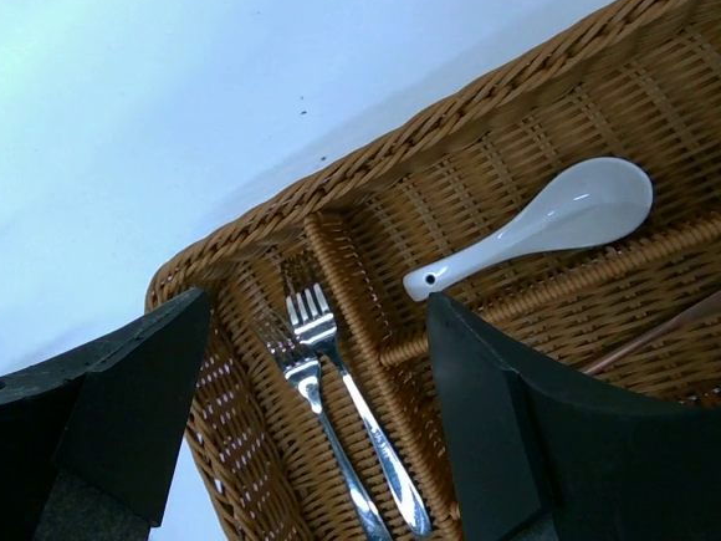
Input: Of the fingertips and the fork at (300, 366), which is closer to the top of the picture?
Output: The fingertips.
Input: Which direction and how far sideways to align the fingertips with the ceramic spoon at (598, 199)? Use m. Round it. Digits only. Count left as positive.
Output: -0.14
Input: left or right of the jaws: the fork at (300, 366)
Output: left
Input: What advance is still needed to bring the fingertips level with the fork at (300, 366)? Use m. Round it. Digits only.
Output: 0.06
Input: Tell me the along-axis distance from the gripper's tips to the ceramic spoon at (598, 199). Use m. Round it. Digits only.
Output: 0.09
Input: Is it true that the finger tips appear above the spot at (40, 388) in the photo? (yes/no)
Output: Yes.
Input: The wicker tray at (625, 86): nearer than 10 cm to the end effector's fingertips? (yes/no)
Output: No.
